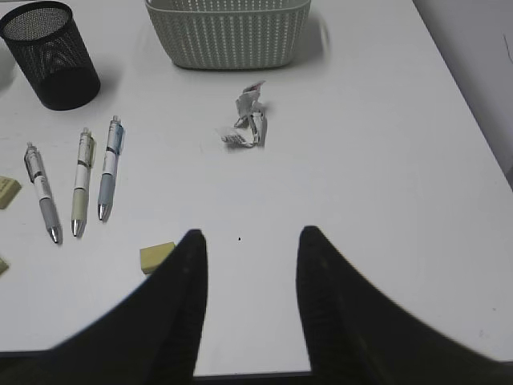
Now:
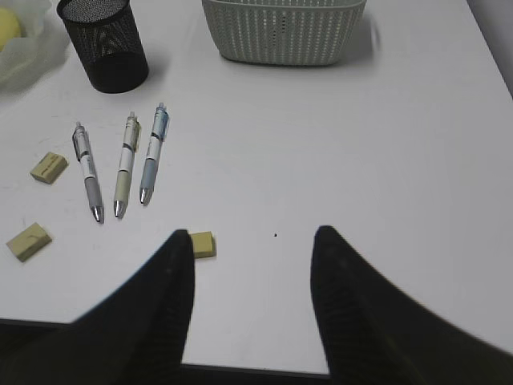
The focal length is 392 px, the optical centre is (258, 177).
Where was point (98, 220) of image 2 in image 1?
[56, 241]
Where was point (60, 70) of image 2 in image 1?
[7, 91]
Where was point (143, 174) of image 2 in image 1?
[100, 190]
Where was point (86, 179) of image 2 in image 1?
[40, 200]
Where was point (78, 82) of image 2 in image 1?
[27, 101]
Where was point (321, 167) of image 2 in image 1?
[280, 167]
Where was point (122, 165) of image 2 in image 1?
[77, 183]
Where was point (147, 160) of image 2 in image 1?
[103, 175]
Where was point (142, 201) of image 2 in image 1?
[101, 218]
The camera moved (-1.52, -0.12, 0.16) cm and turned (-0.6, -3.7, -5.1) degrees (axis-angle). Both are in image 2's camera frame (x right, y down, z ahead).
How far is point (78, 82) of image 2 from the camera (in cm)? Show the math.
Same point in image 1: (27, 101)
Lens distortion: small
Without the rotation = (27, 101) rotated by (0.6, 3.7, 5.1) degrees = (67, 81)
Shift in x = 67 - 78 = -11 px
Pixels from centre = 67 - 258 = -191 px
Depth = (focal length * move right - pixels from centre * move ahead) / shift = (392 * (-1.52) - (-191) * 0.16) / (-11) = (-595.84 - (-30.56)) / (-11) = -565.28 / (-11) = 51.4 cm
